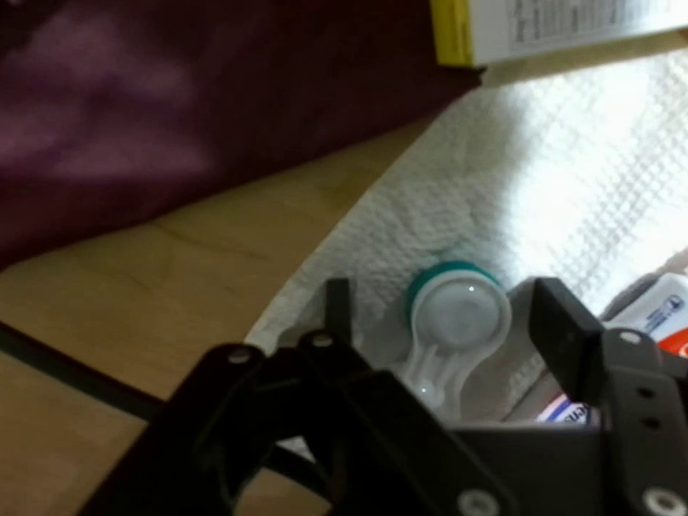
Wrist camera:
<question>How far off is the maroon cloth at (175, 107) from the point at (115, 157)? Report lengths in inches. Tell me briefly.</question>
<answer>Roughly 0.9 in in a straight line.</answer>
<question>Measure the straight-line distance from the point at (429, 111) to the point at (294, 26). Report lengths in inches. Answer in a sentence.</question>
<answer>I'd say 1.7 in.</answer>
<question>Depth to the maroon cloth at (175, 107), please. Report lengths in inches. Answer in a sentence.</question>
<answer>It's roughly 5.7 in from the lens.</answer>
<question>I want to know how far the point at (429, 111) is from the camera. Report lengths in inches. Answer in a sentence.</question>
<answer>I'd say 5.8 in.</answer>
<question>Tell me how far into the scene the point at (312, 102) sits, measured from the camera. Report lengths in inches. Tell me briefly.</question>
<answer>Close to 5.7 in.</answer>
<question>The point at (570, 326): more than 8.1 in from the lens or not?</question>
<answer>No.</answer>
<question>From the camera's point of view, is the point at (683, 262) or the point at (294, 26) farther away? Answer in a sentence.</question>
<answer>The point at (683, 262), it's more distant.</answer>
